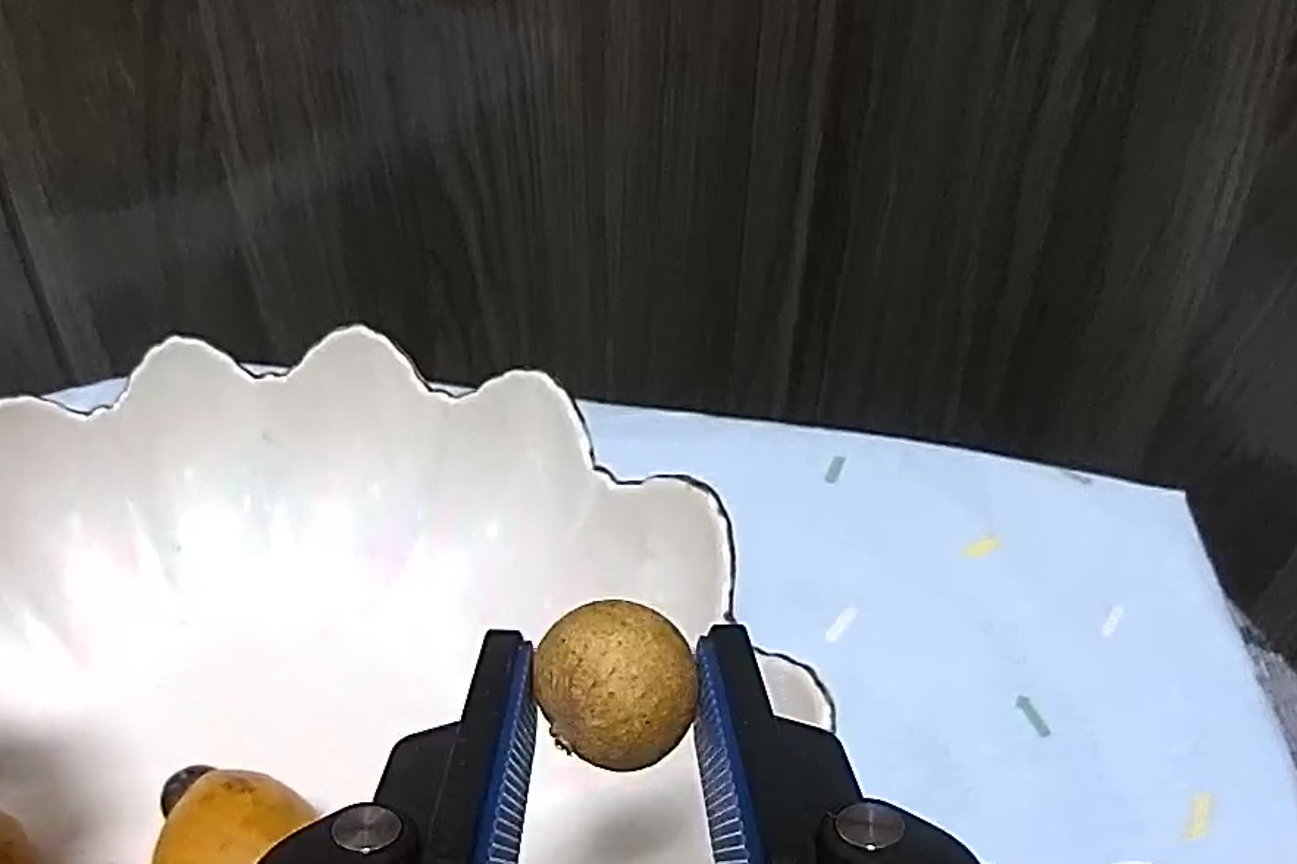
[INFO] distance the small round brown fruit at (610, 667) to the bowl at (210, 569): 0.203 m.
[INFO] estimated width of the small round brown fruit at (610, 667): 0.020 m.
